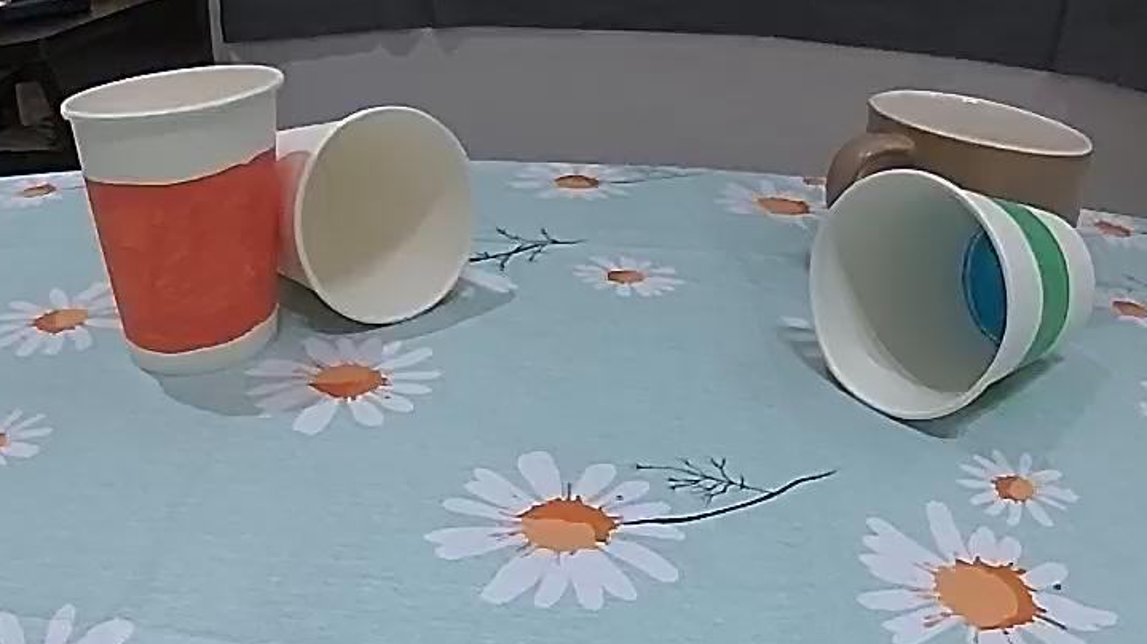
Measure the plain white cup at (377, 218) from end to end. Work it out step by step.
Actual size ~ 7.5 cm
Edge pixels: (374, 107), (380, 326)
Apparent size = sqrt((380 - 374)**2 + (326 - 107)**2) = 219 px
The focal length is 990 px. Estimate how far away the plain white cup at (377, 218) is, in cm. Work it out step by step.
Distance from the camera = focal length * actual size / apparent size = 990 * 7.5 / 219 = 33.9 cm
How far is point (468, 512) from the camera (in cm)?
24.3
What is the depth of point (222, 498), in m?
0.248
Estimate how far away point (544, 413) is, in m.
0.285
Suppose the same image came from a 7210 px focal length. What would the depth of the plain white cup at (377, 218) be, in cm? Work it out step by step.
Distance from the camera = focal length * actual size / apparent size = 7210 * 7.5 / 219 = 246.9 cm
